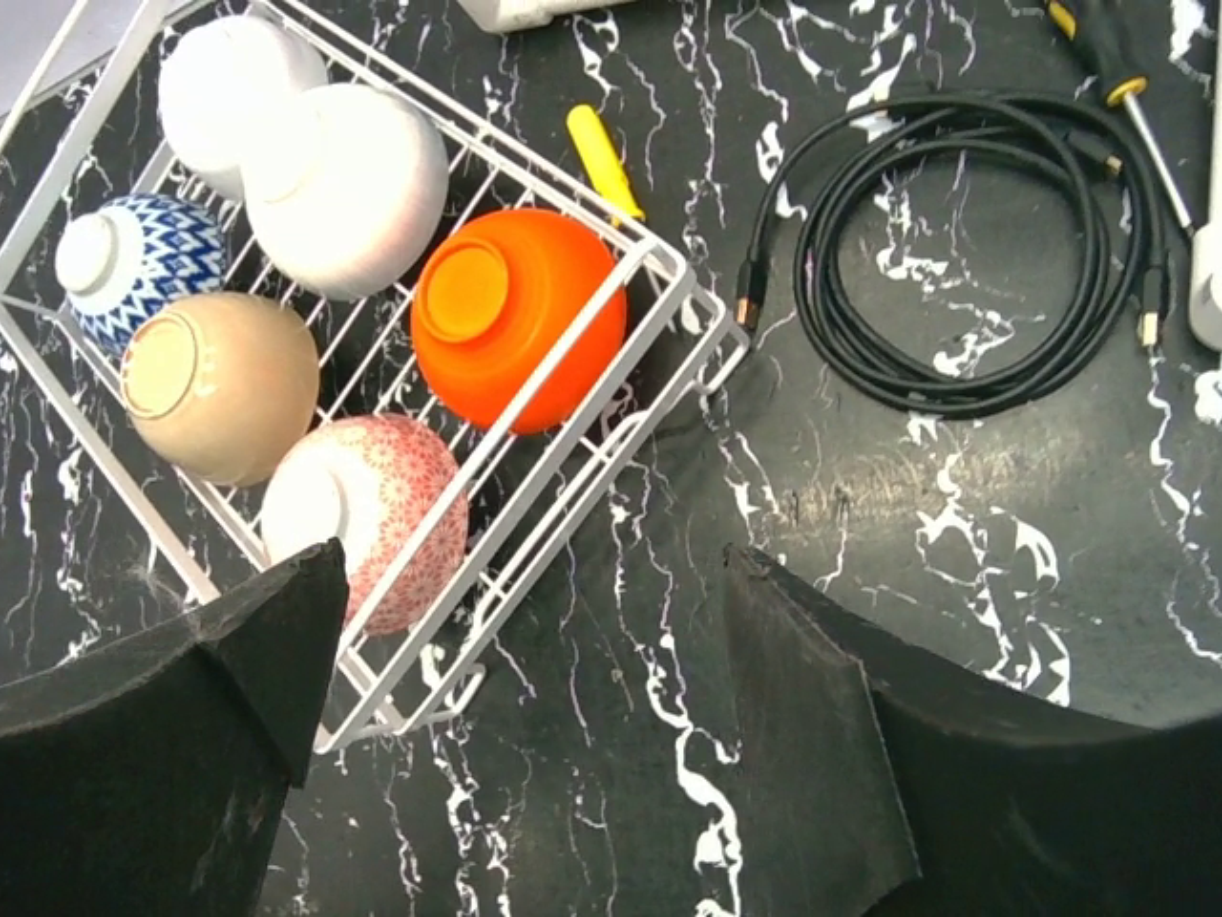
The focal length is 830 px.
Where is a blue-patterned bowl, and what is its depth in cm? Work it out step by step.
Position in the image: (138, 249)
Opposite edges: (73, 304), (209, 212)
Apparent span = sqrt((209 - 73)**2 + (304 - 212)**2) = 164 px
Real span ~ 9.8 cm
Depth = focal length * real span / apparent span = 830 * 9.8 / 164 = 49.6 cm
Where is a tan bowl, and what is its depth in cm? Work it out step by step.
Position in the image: (216, 371)
Opposite edges: (180, 464), (262, 299)
Apparent span = sqrt((262 - 180)**2 + (464 - 299)**2) = 184 px
Real span ~ 10.3 cm
Depth = focal length * real span / apparent span = 830 * 10.3 / 184 = 46.5 cm
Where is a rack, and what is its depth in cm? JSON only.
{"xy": [537, 476], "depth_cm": 33.3}
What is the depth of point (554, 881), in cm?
41.9
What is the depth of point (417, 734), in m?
0.466
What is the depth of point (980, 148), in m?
0.370
